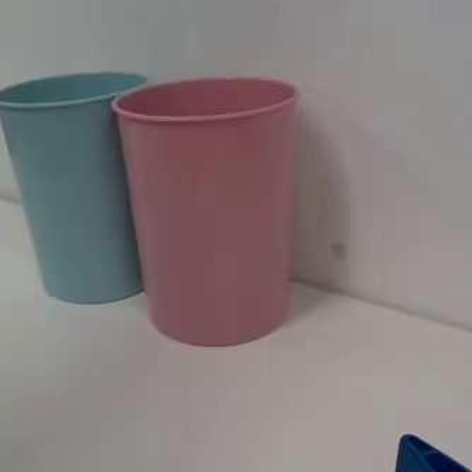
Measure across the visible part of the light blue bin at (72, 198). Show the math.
Actual span ≈ 26.2 cm
Edges: (69, 75), (69, 301)
Span in the image = 301 - 75 = 226 px
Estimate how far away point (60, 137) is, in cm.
52.0
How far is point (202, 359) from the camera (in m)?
0.521
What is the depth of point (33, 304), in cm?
62.9
